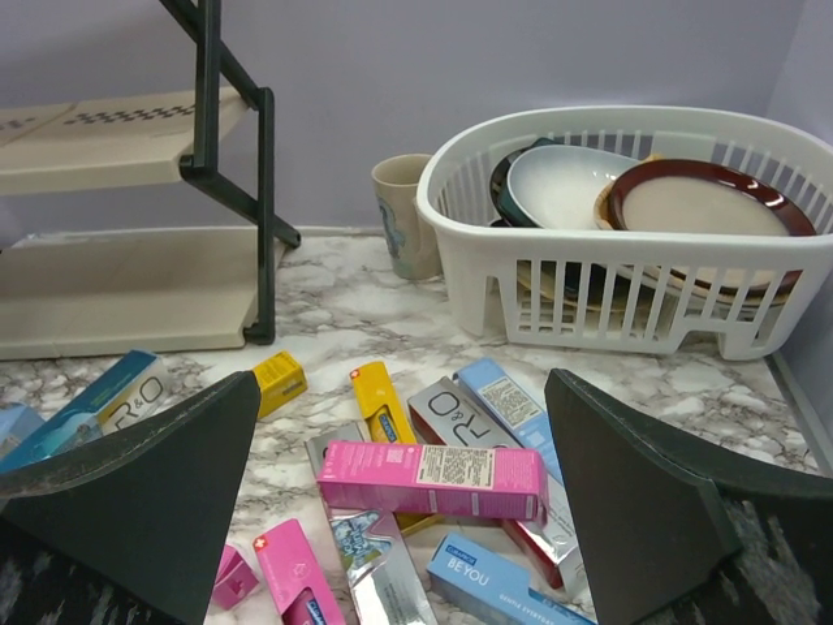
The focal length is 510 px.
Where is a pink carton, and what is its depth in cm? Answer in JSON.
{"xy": [397, 478], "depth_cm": 36.7}
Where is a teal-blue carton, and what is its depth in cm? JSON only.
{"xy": [484, 378], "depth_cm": 48.7}
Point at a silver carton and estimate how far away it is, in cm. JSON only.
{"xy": [385, 586], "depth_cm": 34.3}
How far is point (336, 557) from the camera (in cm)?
40.1
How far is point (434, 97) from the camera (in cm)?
68.2
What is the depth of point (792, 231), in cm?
51.5
